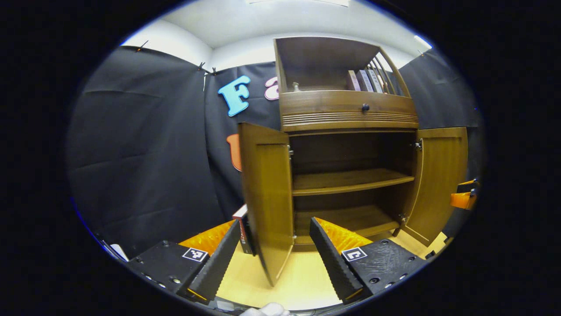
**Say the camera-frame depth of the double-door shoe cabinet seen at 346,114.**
around 386mm

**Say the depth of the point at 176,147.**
around 659mm

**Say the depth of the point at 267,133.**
around 257mm

